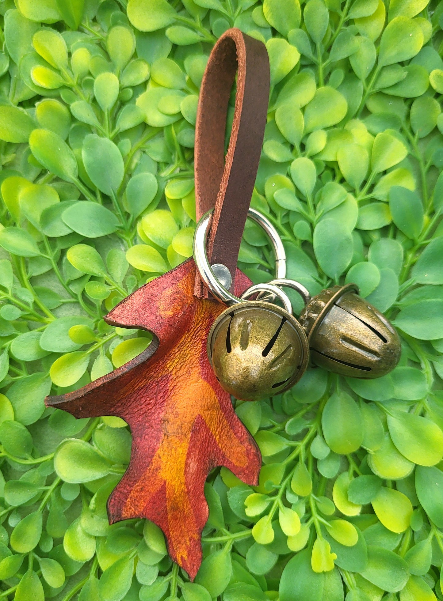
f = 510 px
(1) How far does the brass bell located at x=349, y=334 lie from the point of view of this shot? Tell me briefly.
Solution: Approximately 166 mm.
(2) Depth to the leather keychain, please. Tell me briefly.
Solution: Depth: 183 mm.
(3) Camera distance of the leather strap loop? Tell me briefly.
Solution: About 180 mm.
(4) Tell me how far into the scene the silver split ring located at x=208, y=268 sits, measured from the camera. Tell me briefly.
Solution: 174 mm or so.
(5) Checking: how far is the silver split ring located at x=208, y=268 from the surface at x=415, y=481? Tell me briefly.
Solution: Approximately 106 mm.
